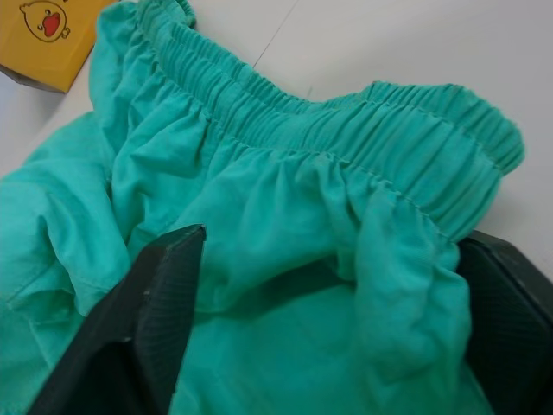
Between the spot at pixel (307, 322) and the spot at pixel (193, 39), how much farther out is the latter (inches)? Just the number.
1.8
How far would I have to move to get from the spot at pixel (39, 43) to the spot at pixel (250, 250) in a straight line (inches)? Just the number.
12.8
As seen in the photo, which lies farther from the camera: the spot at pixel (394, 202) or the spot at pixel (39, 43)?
spot at pixel (39, 43)
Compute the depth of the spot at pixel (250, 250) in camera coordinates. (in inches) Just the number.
3.7
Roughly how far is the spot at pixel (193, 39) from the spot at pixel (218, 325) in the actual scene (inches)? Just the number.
4.5
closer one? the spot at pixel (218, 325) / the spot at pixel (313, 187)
spot at pixel (313, 187)
